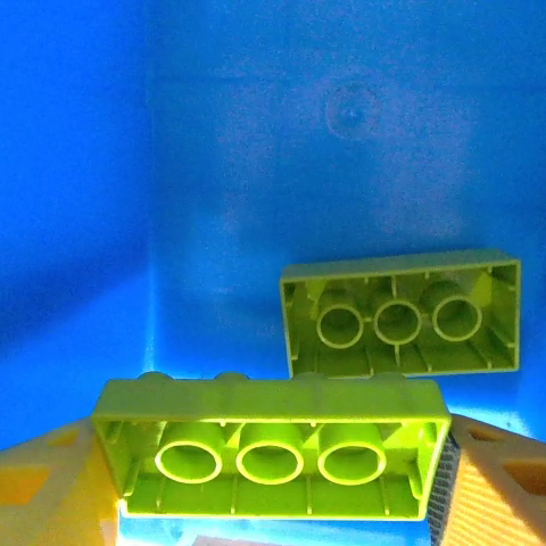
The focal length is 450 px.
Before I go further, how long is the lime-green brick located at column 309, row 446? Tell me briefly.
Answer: In real life, the lime-green brick located at column 309, row 446 is about 2.4 in long.
